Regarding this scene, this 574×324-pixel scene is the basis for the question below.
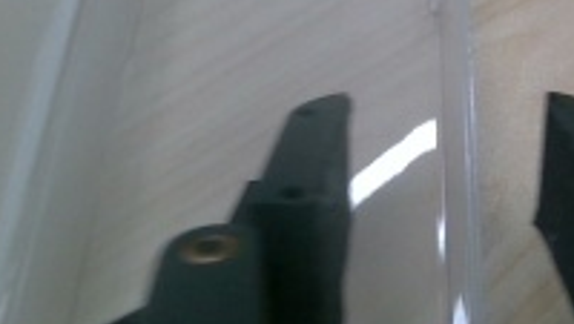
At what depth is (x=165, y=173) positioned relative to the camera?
127mm

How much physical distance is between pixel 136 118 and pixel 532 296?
85 millimetres

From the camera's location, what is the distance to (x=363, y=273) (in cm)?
11.6

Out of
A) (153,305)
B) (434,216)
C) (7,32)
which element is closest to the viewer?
(153,305)

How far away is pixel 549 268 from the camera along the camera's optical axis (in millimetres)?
112

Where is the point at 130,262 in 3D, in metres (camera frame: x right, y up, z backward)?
(-0.028, -0.018, -0.122)

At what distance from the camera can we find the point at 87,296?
12.1 cm

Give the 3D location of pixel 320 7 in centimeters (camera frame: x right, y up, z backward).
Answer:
(0.8, 3.4, -13.7)

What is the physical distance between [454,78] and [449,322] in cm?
4.9

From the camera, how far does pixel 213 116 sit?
0.130m

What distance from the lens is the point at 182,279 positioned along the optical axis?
0.067 m

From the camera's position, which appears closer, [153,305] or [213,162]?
[153,305]

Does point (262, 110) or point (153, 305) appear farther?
point (262, 110)

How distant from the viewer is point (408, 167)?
122mm

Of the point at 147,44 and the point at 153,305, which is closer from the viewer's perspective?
the point at 153,305

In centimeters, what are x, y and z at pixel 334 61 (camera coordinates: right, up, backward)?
(1.0, 2.1, -13.2)

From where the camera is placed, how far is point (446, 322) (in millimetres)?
111

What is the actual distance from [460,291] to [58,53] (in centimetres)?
9.6

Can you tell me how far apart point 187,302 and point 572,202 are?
5.0cm

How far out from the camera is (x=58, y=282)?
122mm

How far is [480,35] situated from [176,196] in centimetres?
7.2

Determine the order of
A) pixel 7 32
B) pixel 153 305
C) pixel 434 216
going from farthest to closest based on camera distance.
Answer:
pixel 7 32 > pixel 434 216 > pixel 153 305
